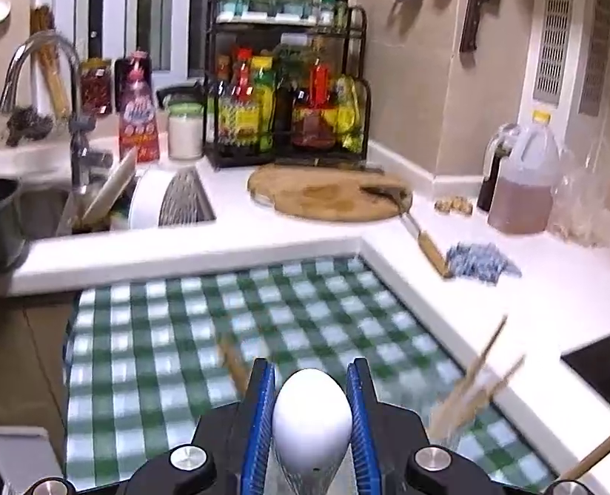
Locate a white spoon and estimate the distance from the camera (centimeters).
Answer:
(312, 428), 10.0 centimeters

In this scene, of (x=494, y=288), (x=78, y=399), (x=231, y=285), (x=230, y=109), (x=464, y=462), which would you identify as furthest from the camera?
(x=230, y=109)

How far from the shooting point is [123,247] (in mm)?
702

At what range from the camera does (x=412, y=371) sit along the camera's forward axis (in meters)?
0.558

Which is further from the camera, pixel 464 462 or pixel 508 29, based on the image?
pixel 508 29

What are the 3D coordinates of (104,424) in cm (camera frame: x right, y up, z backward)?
(-22.2, -19.3, -43.9)

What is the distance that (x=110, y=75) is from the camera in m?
1.044

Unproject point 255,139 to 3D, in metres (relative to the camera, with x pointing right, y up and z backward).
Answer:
(-0.119, 0.261, -1.078)

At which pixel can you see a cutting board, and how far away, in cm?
[327,194], 90.8 cm

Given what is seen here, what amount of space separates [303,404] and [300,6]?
1.092 meters

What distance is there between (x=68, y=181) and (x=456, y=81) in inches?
35.91

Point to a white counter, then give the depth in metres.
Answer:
(557,294), 0.642 metres

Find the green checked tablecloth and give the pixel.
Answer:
(179, 346)

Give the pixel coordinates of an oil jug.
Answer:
(523,183)

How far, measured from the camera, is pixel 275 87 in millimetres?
1100

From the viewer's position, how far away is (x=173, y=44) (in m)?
1.135

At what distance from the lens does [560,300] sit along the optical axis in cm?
62.5

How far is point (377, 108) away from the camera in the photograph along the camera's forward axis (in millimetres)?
1110

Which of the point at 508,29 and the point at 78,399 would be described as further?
the point at 508,29

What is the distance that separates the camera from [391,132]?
3.509 feet

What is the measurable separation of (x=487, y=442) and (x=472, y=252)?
318mm

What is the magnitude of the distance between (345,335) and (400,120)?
603mm

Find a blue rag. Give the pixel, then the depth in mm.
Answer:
(483, 261), 671 mm
